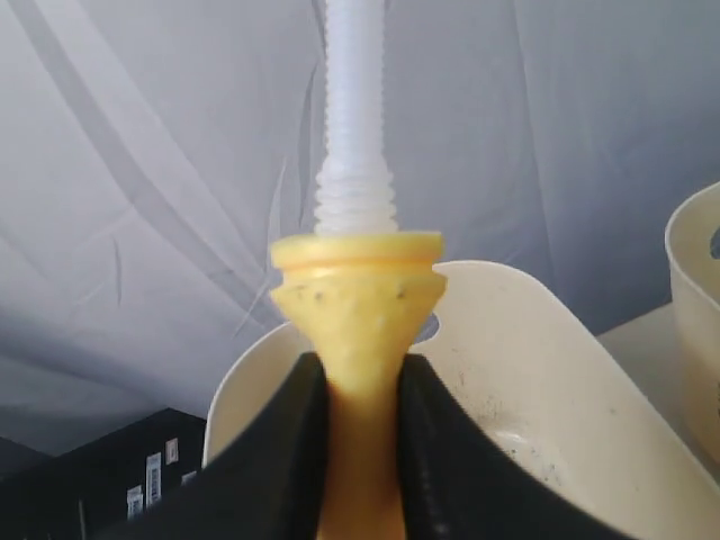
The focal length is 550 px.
> Of the two, point x=399, y=209 and point x=460, y=359, which is closest to the camera?
Point x=460, y=359.
> Please report the distance between the lens and point x=110, y=378. No need to be exact. Spell it out.
Five hundred seventy-four millimetres.
> Tell me the distance from the viewpoint to point x=473, y=200. No need to be exact. Spell it out.
Four hundred eighty millimetres.
> Camera distance of point x=497, y=259? No need to be exact. Spell it out.
Five hundred twenty-five millimetres.
